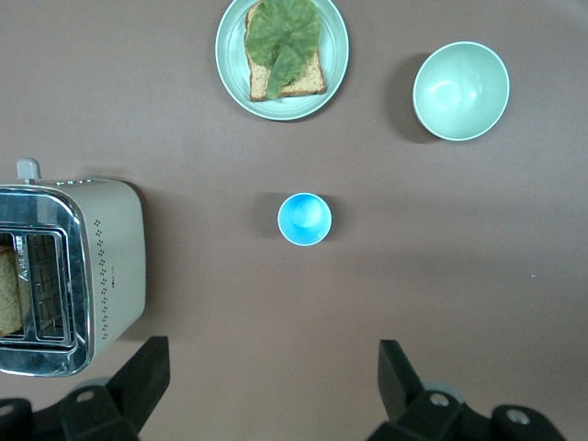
dist the surface at [406, 304] to the surface at [444, 77]? -> 14.7 inches.
I wonder if the surface at [42, 139] is further away from the camera than the surface at [37, 240]. -> Yes.
What's the depth of the surface at [547, 122] in this frame? -> 22.0 inches.
How much distance separates the camera from the surface at [406, 304]? -> 24.3 inches.
So how far away from us is the surface at [444, 77] in this picture? -> 21.3 inches.
What's the camera depth reading for the surface at [47, 125]? -> 22.8 inches.
What's the straight distance from the surface at [37, 240] over to the surface at [184, 49]? -> 13.7 inches.
Can you estimate how far the surface at [547, 122] is from the surface at [42, 139]? -> 32.1 inches.
